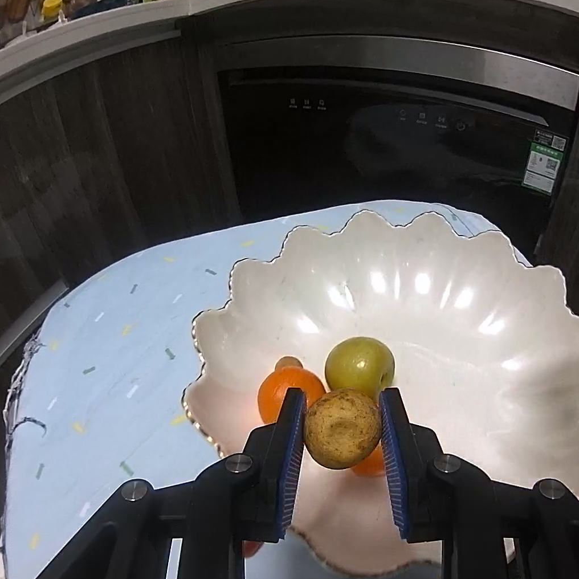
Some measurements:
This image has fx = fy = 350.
[request] Please work out how wide the rough brownish-yellow fruit at pixel (344, 421) is. Roughly is fine.
[reply] Close to 1 in.
[request] Need depth of the scalloped white bowl from the camera. Roughly is fine.
[reply] Somewhere near 10 in.
[request] I need to know which is nearer the camera, the rough brownish-yellow fruit at pixel (344, 421) or the green fruit at pixel (360, 362).
[reply] The rough brownish-yellow fruit sits closer.
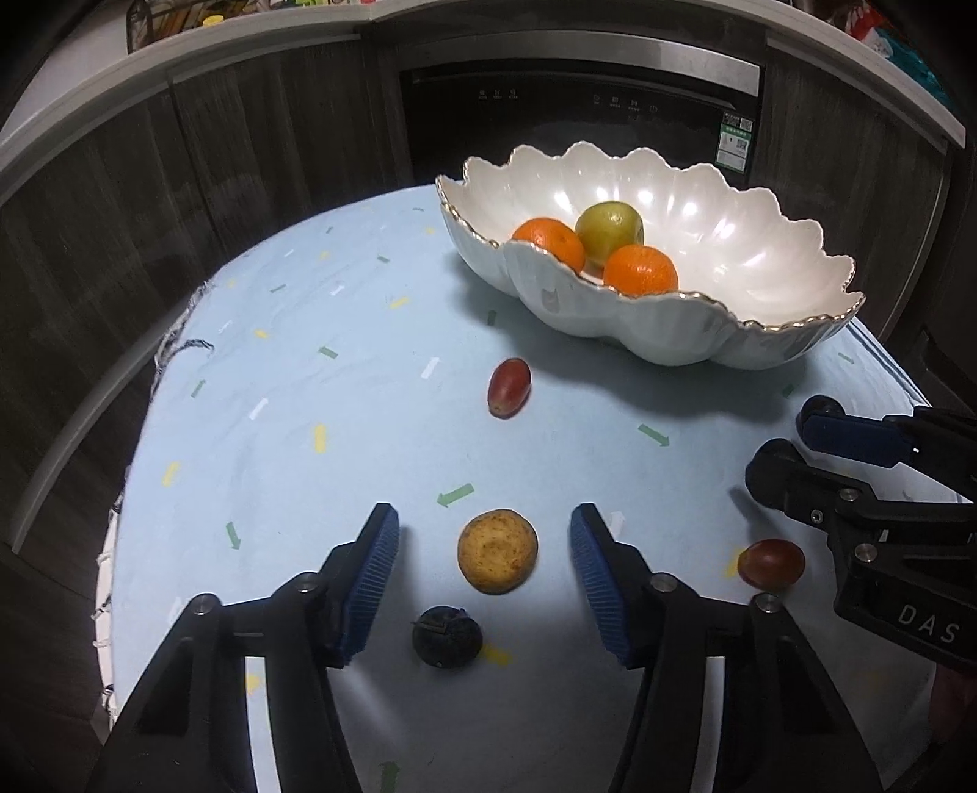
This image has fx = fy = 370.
[request] Need depth of the pale blue cloth from the camera. Roughly is fine.
[reply] Somewhere near 10 in.
[request] I need to know which is nearer the camera, the white scalloped bowl or the red fruit at pixel (510, 381).
[reply] The red fruit sits closer.
